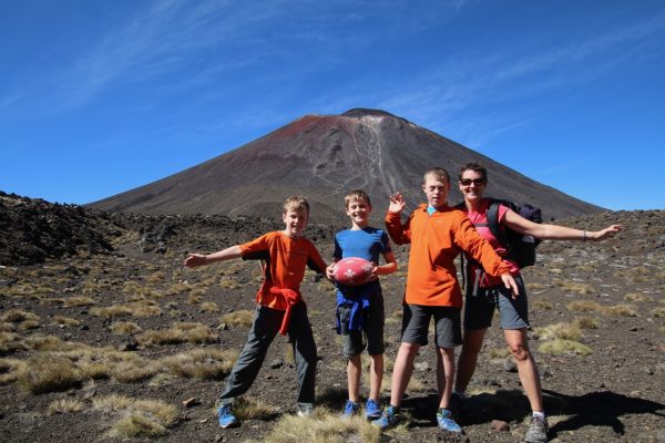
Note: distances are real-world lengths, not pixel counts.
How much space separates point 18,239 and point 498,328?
63.1 feet

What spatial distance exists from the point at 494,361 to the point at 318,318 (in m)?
4.22

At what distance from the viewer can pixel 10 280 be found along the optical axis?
13195 millimetres

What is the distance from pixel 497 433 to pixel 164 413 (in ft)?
8.15

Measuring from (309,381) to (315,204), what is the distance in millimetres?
57552

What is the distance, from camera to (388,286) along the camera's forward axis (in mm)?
13711

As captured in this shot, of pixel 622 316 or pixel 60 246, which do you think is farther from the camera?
pixel 60 246

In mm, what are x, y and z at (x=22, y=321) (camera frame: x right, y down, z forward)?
(-5571, 1804, 8195)

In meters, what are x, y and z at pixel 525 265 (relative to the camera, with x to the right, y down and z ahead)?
(1.35, 0.31, 3.18)

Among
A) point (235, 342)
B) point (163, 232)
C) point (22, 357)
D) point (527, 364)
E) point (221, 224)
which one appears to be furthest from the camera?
point (221, 224)

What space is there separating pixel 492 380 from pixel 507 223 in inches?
84.7

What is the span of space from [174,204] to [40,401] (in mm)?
70198

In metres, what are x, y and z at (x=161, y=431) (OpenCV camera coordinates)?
(-1.24, 1.52, 3.31)

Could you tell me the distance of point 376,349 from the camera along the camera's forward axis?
329 cm

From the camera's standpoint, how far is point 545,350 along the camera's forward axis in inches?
225

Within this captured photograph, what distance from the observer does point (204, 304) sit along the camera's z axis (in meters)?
10.6

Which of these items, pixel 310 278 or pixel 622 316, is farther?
pixel 310 278

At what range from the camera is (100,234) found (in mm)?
25781

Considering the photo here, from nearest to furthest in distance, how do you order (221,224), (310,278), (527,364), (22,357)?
(527,364) < (22,357) < (310,278) < (221,224)

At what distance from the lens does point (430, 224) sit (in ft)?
10.5

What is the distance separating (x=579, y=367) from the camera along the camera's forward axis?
5035mm

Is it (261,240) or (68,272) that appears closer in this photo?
(261,240)

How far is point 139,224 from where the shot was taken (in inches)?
1289
